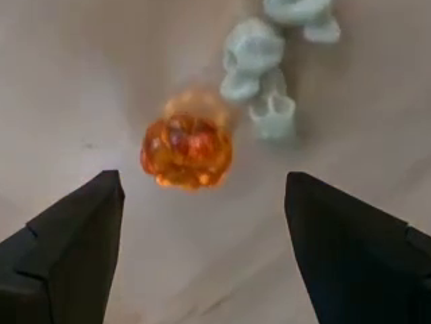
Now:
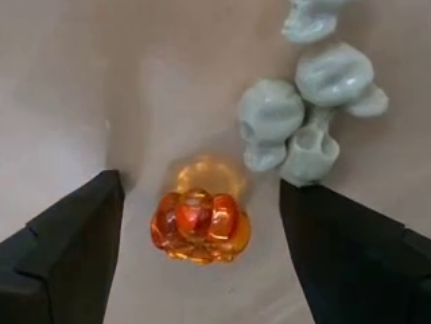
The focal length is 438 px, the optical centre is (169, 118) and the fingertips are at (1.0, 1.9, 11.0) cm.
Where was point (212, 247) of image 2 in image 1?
[198, 172]
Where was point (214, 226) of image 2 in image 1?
[199, 151]
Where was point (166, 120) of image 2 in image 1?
[157, 52]
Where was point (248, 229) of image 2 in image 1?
[229, 152]
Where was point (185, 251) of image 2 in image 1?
[173, 177]
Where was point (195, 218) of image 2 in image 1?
[181, 143]
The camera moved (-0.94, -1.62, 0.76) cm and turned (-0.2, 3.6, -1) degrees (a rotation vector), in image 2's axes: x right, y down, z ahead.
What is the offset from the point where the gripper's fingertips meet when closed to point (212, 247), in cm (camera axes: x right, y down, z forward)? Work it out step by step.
In image 1: (198, 172)
Lens distortion: small
With the camera's turn undone = (198, 172) rotated by (0.2, -3.6, 1) degrees = (170, 171)
Parallax in y = 171 − 247 = -76 px
Pixels from centre = 171 − 118 = 53 px
Depth = (focal length × move down − pixels from centre × move ahead) / parallax = (438 × (-1.62) − 53 × 0.76) / (-76) = (-709.56 − 40.28) / (-76) = -749.84 / (-76) = 9.9 cm
Right of the camera = (x − centre x) × depth / focal length = (212 − 169) × 9.9 / 438 = 1.0 cm
Down from the camera = (y − centre y) × depth / focal length = (247 − 118) × 9.9 / 438 = 2.9 cm
Offset = (right, down, depth) − fingertips = (1.0, 2.9, 9.9) − (1.0, 1.9, 11.0) = (0.0, 1.0, -1.1) cm
Is that point where the fingertips would close? yes
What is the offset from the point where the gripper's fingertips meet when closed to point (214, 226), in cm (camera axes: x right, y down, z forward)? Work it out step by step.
In image 1: (199, 151)
Lens distortion: small
With the camera's turn undone = (199, 151) rotated by (0.2, -3.6, 1) degrees = (171, 150)
Parallax in y = 150 − 226 = -76 px
Pixels from centre = 150 − 118 = 32 px
Depth = (focal length × move down − pixels from centre × move ahead) / parallax = (438 × (-1.62) − 32 × 0.76) / (-76) = (-709.56 − 24.32) / (-76) = -733.88 / (-76) = 9.7 cm
Right of the camera = (x − centre x) × depth / focal length = (214 − 169) × 9.7 / 438 = 1.0 cm
Down from the camera = (y − centre y) × depth / focal length = (226 − 118) × 9.7 / 438 = 2.4 cm
Offset = (right, down, depth) − fingertips = (1.0, 2.4, 9.7) − (1.0, 1.9, 11.0) = (0.0, 0.5, -1.3) cm
Is that point where the fingertips would close? yes
